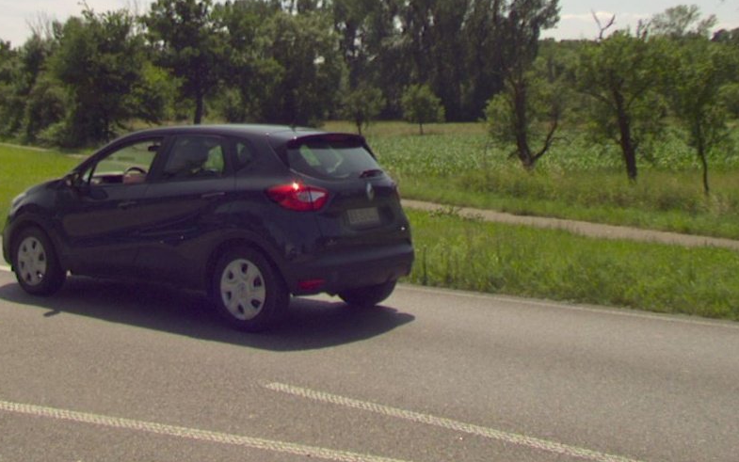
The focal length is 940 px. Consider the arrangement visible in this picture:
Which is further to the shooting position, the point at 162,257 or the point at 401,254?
the point at 162,257

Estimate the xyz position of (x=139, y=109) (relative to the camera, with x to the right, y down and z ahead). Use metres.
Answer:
(-14.55, -7.41, 57.83)

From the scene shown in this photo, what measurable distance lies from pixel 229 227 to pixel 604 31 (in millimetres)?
20269

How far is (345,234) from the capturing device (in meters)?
6.44

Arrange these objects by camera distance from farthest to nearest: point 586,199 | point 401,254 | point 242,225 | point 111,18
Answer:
point 111,18 → point 586,199 → point 242,225 → point 401,254

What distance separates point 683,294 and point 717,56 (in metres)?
17.4

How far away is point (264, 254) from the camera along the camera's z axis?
6.92 metres

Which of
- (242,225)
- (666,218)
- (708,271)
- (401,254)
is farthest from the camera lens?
(666,218)

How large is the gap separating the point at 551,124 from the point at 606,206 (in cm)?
830

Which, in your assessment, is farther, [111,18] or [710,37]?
[111,18]

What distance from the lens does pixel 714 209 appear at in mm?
18962

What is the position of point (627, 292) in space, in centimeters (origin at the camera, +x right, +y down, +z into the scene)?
(219, 49, 878)

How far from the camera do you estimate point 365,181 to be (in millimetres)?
6480

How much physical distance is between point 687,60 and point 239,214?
65.7ft

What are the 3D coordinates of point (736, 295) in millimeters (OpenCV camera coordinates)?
(2995, 487, 8556)

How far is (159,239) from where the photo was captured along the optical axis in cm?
749

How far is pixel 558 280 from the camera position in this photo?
9298mm

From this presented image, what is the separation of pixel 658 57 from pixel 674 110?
132cm

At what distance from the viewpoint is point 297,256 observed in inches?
265

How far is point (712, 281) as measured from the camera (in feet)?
29.4

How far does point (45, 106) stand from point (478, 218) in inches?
2693

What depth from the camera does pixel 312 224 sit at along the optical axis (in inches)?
260

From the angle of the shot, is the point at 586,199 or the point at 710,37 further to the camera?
the point at 710,37
